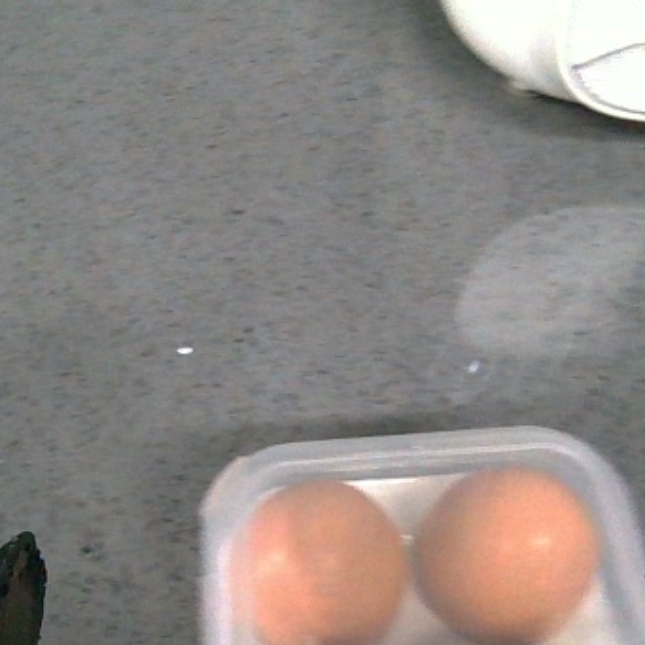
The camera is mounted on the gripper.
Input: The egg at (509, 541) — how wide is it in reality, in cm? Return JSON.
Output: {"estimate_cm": 3.7}
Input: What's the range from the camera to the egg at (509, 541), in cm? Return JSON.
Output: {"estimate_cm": 16.4}
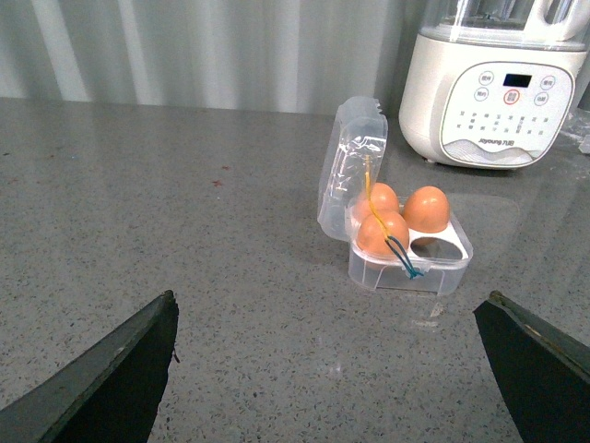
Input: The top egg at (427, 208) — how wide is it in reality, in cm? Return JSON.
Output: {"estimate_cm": 4.1}
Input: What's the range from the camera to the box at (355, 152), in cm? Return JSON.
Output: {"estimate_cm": 25.6}
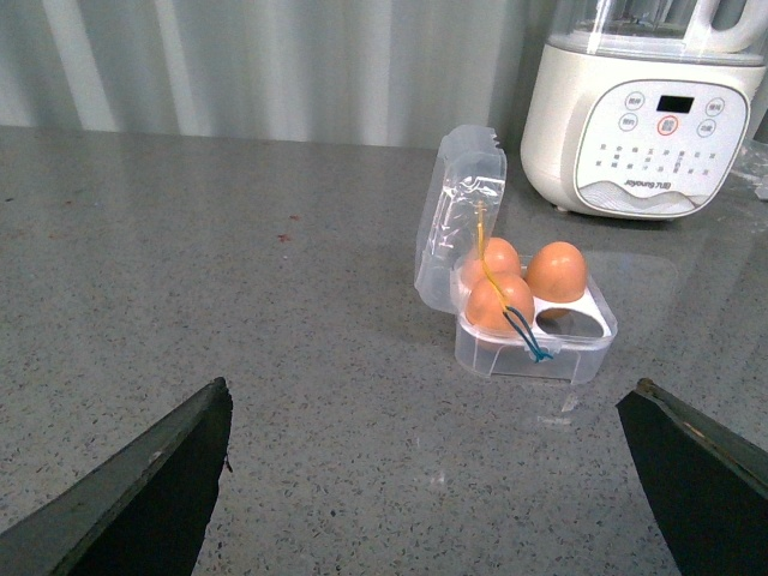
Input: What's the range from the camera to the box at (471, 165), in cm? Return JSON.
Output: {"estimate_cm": 25.4}
